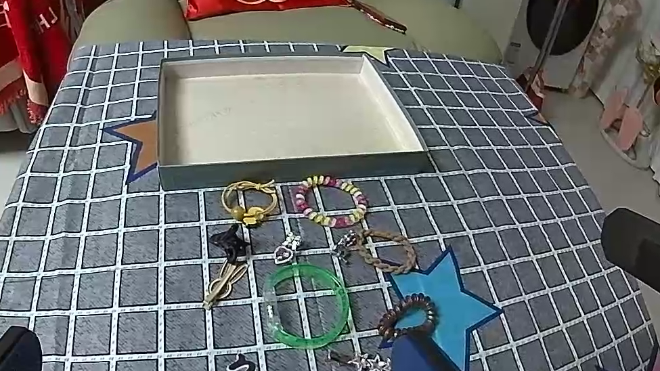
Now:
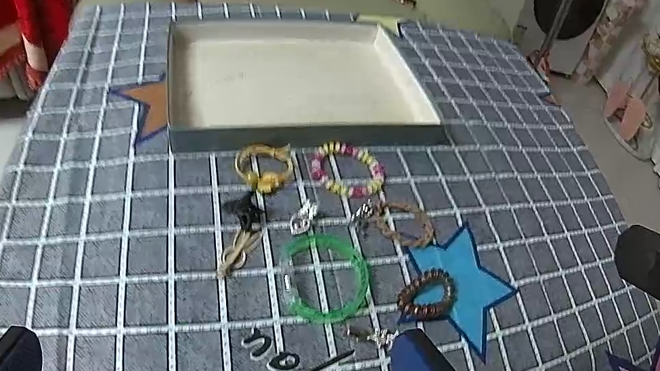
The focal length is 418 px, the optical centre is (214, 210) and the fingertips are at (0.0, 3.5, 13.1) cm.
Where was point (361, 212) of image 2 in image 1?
[343, 242]
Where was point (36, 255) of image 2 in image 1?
[35, 287]
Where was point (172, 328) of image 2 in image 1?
[161, 355]
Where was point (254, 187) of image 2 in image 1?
[240, 221]
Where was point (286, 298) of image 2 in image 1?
[269, 326]
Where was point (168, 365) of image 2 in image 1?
out of view
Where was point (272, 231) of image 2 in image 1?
[257, 262]
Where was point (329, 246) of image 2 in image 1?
[312, 275]
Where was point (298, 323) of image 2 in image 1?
[281, 350]
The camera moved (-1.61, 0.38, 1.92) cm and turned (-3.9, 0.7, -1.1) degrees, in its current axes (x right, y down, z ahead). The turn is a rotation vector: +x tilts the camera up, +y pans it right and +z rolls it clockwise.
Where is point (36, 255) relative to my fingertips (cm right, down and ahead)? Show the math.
In image 1: (35, 287)
Lens distortion: too large to triangulate
Estimated depth ≈ 33.9 cm
Right of the camera ≈ -15.4 cm
Down from the camera ≈ 4.0 cm
From the fingertips = (right, down, depth) − fingertips = (-15.4, 4.0, 33.9) − (0.0, 3.5, 13.1) = (-15.4, 0.5, 20.8) cm
Between the fingers? no
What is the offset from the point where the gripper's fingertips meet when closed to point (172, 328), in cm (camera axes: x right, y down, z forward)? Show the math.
In image 1: (161, 355)
Lens distortion: too large to triangulate
Estimated depth ≈ 30.2 cm
Right of the camera ≈ -3.1 cm
Down from the camera ≈ 8.8 cm
From the fingertips = (right, down, depth) − fingertips = (-3.1, 8.8, 30.2) − (0.0, 3.5, 13.1) = (-3.1, 5.3, 17.1) cm
Between the fingers? no
